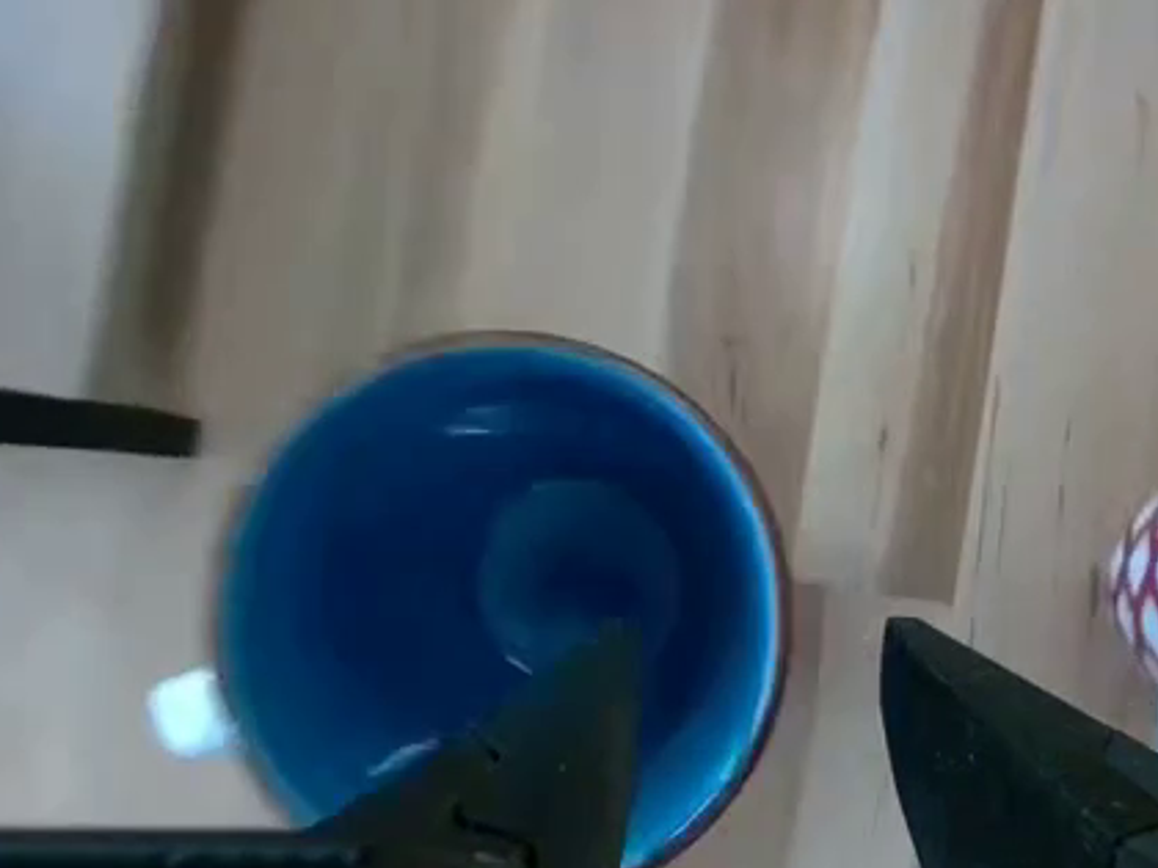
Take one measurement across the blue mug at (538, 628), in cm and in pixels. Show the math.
Real span: about 8.6 cm
Edge pixels: (251, 491), (766, 737)
Apparent span = sqrt((766 - 251)^2 + (737 - 491)^2) = 571 px
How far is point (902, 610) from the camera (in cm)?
23.5
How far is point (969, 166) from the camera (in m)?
0.238
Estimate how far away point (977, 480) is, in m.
0.236
